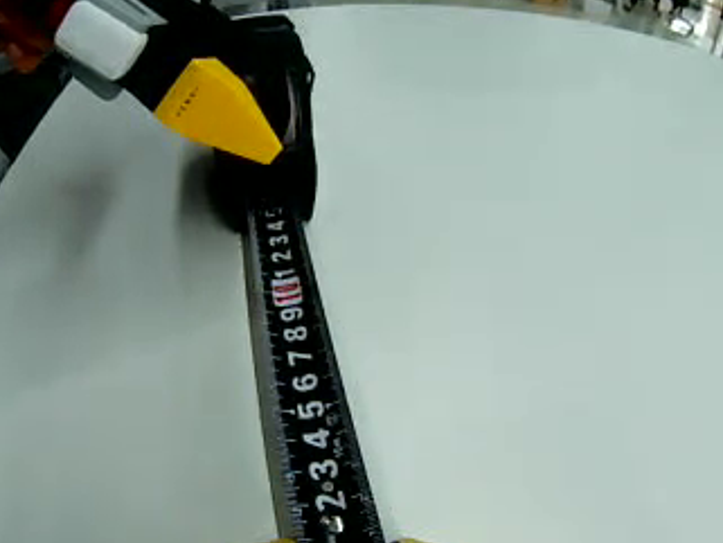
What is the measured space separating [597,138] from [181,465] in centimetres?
31.2

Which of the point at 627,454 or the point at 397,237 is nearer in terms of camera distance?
the point at 627,454

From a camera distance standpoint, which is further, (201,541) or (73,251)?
(73,251)

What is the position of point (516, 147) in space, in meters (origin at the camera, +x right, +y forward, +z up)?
(0.095, 0.275, 0.077)

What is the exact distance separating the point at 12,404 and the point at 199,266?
0.10 meters

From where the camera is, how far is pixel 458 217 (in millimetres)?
226

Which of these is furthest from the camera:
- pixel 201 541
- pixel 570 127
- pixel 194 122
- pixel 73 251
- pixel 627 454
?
pixel 570 127

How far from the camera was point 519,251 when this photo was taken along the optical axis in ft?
0.69

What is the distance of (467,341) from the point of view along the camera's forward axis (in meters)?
0.17

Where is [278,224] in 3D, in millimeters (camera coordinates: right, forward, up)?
(-36, 202, 20)

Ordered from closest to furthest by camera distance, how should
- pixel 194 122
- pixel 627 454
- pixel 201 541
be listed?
pixel 201 541 → pixel 627 454 → pixel 194 122

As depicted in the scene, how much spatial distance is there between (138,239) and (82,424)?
0.325 ft

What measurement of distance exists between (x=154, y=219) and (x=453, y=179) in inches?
6.18

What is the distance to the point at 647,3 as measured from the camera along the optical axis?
12.175ft

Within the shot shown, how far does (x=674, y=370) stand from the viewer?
0.17 m

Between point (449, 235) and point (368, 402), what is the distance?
0.09 meters

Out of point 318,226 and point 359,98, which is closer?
point 318,226

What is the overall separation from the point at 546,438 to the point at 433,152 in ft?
0.57

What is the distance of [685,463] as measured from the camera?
0.14 metres

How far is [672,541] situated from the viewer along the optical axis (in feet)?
0.39

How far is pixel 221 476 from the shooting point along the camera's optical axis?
13.7 centimetres

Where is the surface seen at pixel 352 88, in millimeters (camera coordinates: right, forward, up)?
(-6, 325, 131)

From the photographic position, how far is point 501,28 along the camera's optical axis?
18.54 inches
